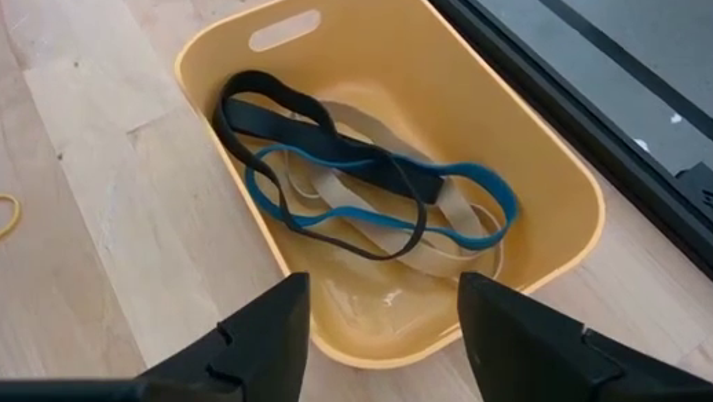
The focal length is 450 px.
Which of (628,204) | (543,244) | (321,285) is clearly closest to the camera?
(543,244)

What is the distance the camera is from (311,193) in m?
0.274

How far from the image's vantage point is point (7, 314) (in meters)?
0.242

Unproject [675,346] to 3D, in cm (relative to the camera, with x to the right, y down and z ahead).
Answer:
(17.4, 7.9, 24.6)

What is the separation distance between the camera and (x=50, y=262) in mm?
257

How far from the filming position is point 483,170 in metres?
0.253

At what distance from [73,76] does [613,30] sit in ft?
5.728

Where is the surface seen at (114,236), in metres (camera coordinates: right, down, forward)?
(-0.148, 0.022, 0.267)

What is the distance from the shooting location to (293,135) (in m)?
0.262

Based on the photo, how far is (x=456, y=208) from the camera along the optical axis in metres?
0.260

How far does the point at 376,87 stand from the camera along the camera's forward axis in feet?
1.035

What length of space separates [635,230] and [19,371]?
0.362 meters

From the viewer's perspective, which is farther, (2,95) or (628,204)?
(2,95)

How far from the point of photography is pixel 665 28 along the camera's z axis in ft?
5.244

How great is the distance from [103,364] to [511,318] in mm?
232

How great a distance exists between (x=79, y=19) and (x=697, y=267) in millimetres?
472
